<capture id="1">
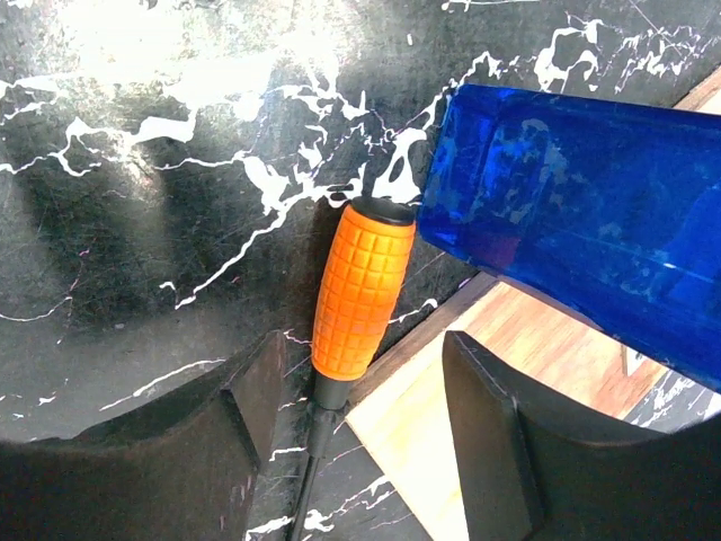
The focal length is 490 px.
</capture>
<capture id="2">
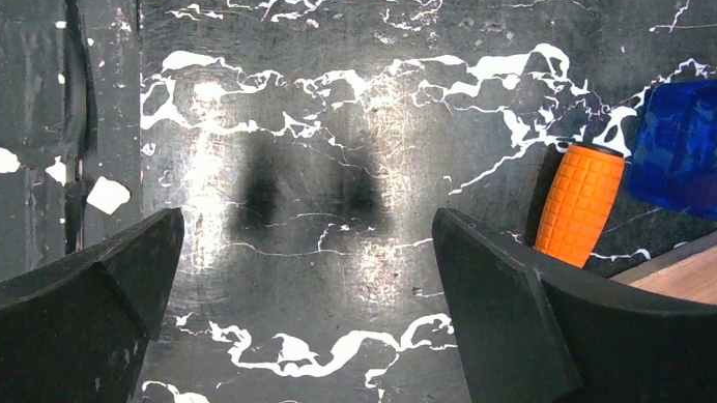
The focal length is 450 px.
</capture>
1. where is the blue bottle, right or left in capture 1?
Right.
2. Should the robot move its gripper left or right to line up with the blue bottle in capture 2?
Right.
